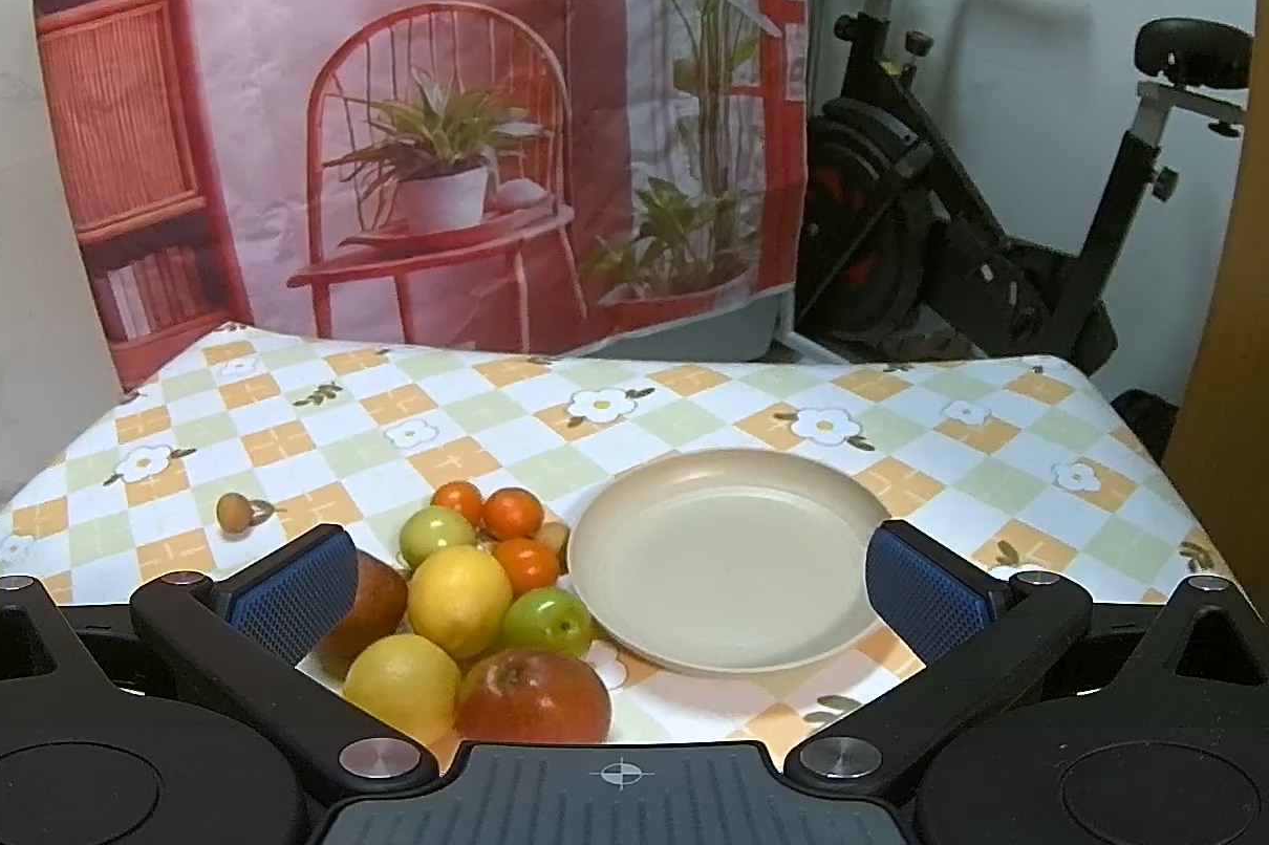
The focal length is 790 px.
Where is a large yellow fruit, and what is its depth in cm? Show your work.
Pixel: (458, 593)
Edges: (417, 569), (501, 625)
Apparent size = √((501 - 417)² + (625 - 569)²) = 101 px
True size ≈ 5.3 cm
Distance from the camera = focal length · true size / apparent size = 790 · 5.3 / 101 = 41.5 cm
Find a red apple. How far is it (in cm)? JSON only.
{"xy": [517, 693], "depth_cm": 31.2}
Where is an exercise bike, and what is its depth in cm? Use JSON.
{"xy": [901, 234], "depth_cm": 141.5}
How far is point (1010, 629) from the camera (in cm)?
7.3
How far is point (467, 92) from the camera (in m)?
1.075
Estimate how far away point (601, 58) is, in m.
1.169
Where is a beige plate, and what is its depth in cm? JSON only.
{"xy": [714, 561], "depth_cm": 45.8}
